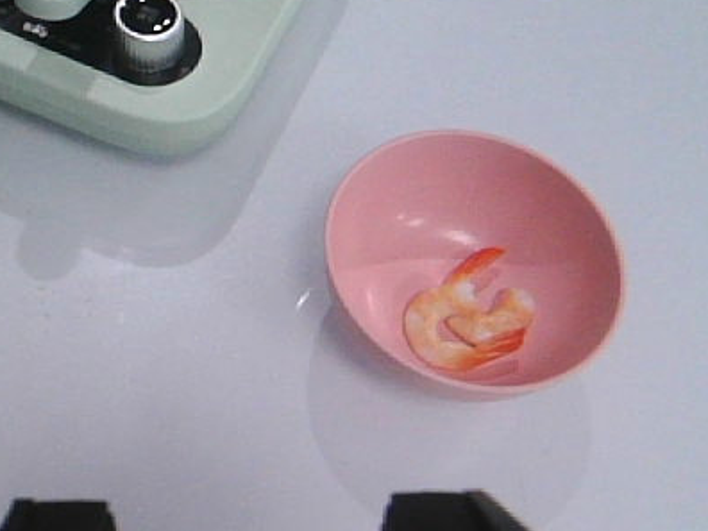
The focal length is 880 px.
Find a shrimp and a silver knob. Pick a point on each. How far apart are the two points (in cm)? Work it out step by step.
Shrimp: pixel (490, 335), depth ≈ 41.5 cm
Silver knob: pixel (149, 18), depth ≈ 40.4 cm
Offset across the image ≈ 21.5 cm
Depth offset = 41.5 − 40.4 = 1.1 cm
Straight-line distance = √(offset across the image² + depth offset²) = √(21.5² + 1.1²) = 21.5 cm
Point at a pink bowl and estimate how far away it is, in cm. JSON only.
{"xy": [435, 197], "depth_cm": 43.4}
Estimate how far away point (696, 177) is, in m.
0.49
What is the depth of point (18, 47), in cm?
41.3
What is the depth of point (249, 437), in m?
0.40
